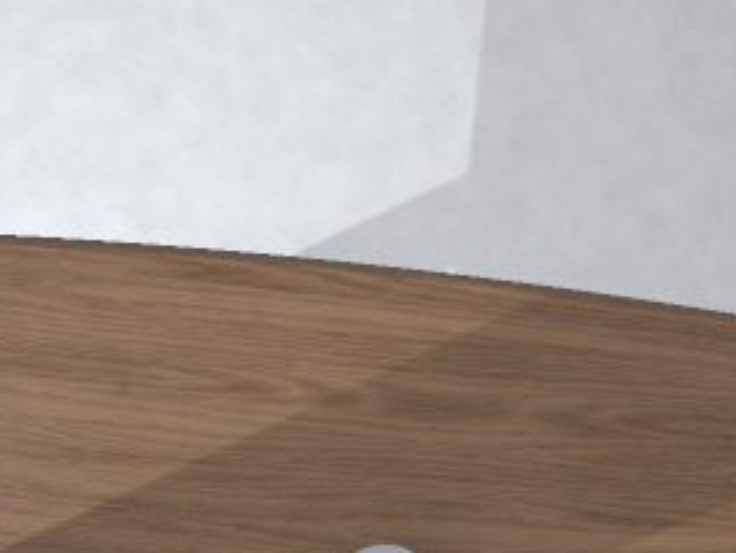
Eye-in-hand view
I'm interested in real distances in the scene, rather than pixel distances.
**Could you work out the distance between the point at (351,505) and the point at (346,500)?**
~0.4 centimetres

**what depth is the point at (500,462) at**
33.3 centimetres.

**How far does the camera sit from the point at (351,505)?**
Somewhere near 32.9 centimetres.

